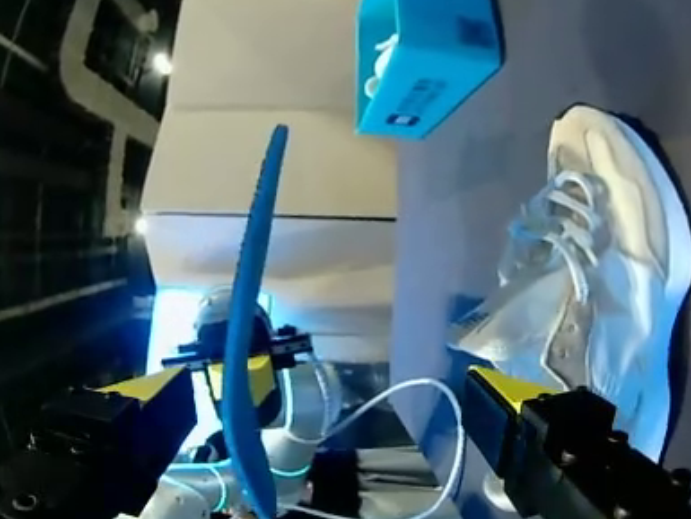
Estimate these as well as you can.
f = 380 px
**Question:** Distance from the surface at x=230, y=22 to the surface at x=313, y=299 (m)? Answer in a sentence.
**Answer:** The segment joining the surface at x=313, y=299 and the surface at x=230, y=22 has a length of 1.76 m.

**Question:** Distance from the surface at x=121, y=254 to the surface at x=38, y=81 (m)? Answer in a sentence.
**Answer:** The segment joining the surface at x=38, y=81 and the surface at x=121, y=254 has a length of 2.97 m.

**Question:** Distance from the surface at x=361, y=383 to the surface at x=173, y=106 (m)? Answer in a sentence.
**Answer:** The segment joining the surface at x=173, y=106 and the surface at x=361, y=383 has a length of 2.04 m.

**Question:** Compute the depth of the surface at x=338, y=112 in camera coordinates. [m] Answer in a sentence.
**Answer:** The distance from the camera to the surface at x=338, y=112 is 2.01 m.

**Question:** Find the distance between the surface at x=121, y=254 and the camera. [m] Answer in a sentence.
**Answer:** The estimated depth of the surface at x=121, y=254 from the camera is 5.16 m.

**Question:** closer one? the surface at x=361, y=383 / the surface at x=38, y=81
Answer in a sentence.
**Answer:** For the surface at x=361, y=383 versus the surface at x=38, y=81, closer to the camera is the surface at x=361, y=383.

